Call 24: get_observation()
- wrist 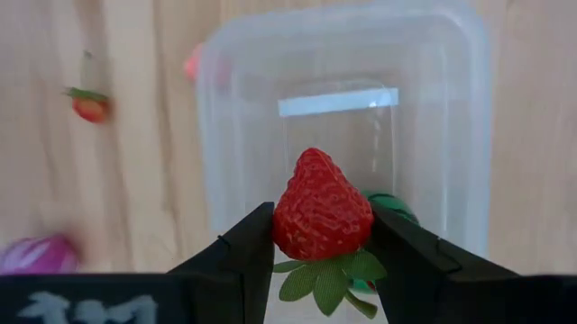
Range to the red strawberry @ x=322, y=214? Approx. 8.4 centimetres.
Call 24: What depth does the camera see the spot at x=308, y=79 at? Approx. 20.5 centimetres.
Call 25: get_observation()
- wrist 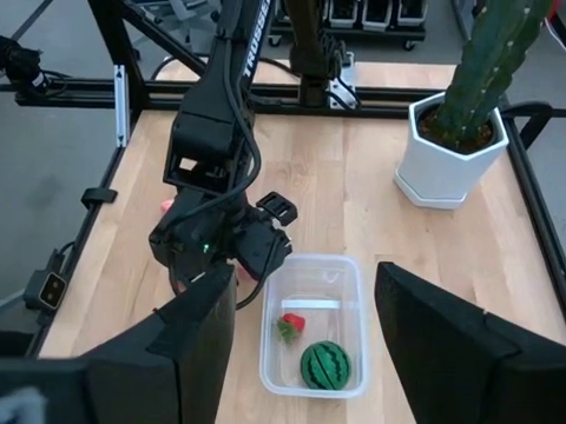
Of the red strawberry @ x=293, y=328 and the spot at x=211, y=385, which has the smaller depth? The spot at x=211, y=385.
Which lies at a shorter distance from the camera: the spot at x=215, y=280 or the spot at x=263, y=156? The spot at x=215, y=280.
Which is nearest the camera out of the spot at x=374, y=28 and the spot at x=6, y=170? The spot at x=6, y=170.
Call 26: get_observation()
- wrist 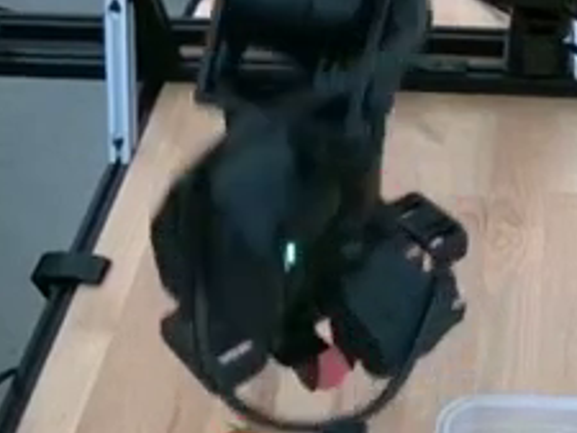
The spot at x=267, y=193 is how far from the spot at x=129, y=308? Approx. 37.2 centimetres.
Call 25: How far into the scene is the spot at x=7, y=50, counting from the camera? Approx. 69.6 centimetres.
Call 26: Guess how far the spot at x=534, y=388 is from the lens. Approx. 56.6 centimetres.
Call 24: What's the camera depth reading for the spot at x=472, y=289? Approx. 4.9 centimetres.
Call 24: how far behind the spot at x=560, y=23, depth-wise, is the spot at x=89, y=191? Approx. 8.1 centimetres.
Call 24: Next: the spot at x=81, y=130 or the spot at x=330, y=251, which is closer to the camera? The spot at x=330, y=251.
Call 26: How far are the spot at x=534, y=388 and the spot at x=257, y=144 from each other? Approx. 32.6 centimetres.
